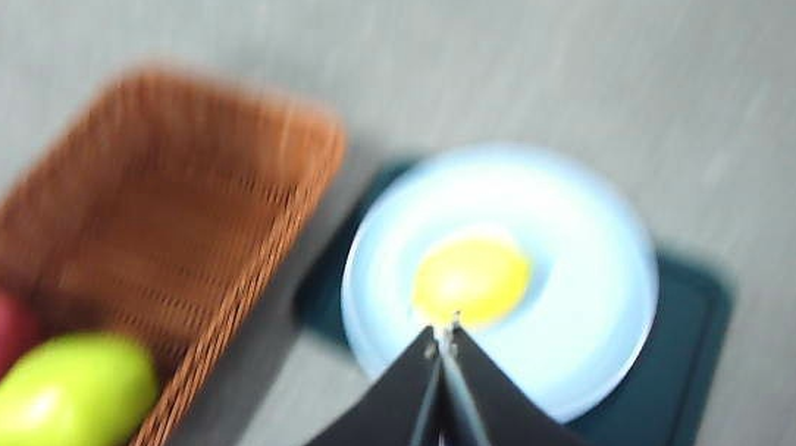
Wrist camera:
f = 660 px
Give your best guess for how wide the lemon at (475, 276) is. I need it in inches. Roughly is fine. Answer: 3
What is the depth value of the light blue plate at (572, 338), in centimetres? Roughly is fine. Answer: 42
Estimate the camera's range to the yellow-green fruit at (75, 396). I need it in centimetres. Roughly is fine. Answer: 34
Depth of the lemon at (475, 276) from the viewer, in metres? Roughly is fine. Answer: 0.40
